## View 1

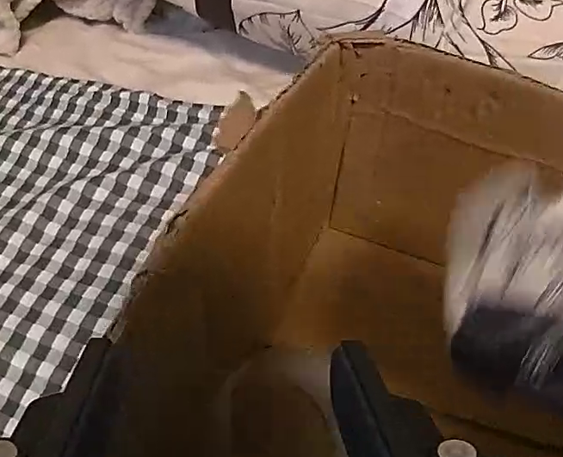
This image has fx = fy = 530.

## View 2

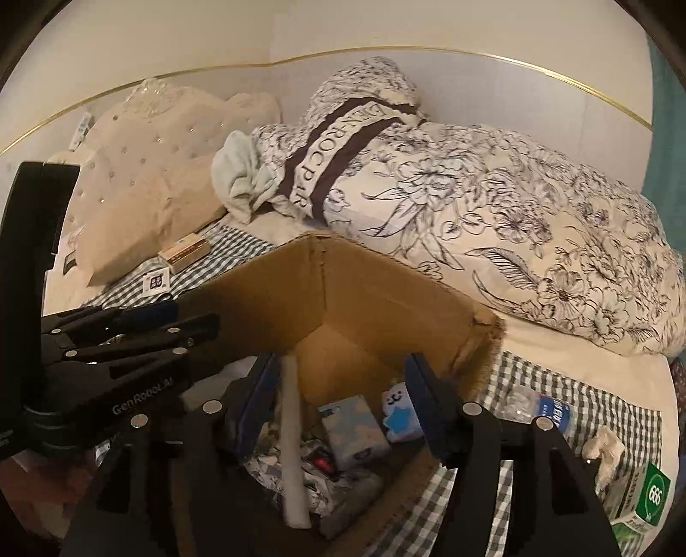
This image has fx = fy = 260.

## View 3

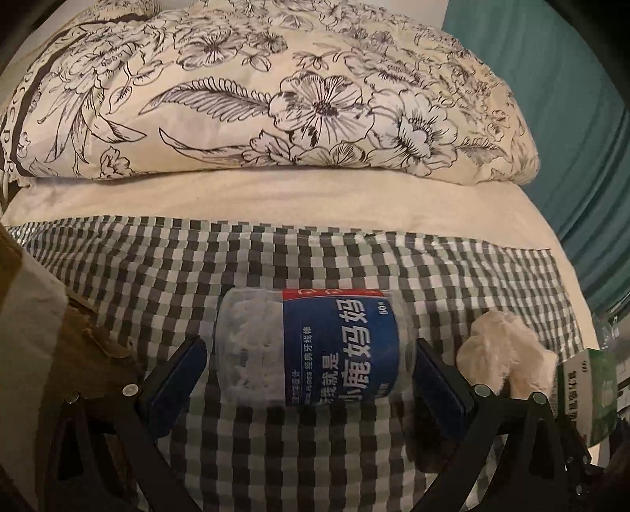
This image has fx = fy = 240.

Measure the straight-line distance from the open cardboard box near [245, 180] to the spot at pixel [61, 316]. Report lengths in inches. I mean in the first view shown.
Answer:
It comes to 7.0 inches.
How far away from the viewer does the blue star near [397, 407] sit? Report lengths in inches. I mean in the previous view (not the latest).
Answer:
Depth: 9.4 inches.
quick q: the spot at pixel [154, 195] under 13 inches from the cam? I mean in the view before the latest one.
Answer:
no
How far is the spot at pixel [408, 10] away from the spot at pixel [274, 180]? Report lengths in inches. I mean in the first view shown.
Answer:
That's roughly 10.2 inches.
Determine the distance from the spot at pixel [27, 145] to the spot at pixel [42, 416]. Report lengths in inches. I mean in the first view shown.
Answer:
About 14.7 inches.
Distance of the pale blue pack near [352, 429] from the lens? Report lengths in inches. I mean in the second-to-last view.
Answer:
About 9.2 inches from the camera.
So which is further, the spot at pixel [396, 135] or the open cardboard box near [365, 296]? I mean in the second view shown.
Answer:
Farther: the spot at pixel [396, 135]
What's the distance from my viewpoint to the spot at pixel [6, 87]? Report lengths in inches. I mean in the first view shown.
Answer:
Roughly 18.1 inches.
